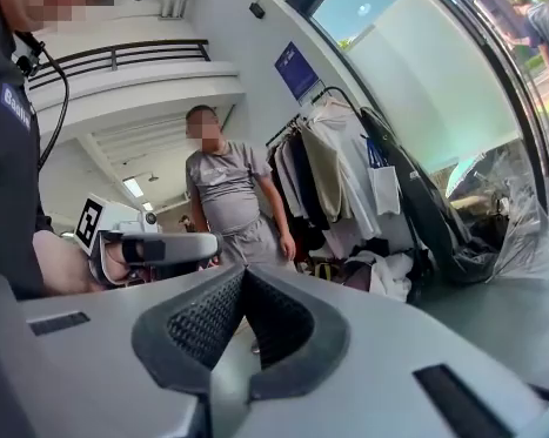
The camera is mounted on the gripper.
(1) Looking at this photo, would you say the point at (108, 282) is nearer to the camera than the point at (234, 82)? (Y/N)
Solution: Y
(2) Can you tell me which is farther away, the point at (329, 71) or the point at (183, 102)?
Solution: point at (183, 102)
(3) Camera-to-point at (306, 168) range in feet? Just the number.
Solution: 3.7
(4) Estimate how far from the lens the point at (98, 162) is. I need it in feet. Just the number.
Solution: 5.2
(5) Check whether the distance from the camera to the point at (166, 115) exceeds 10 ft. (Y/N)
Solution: N
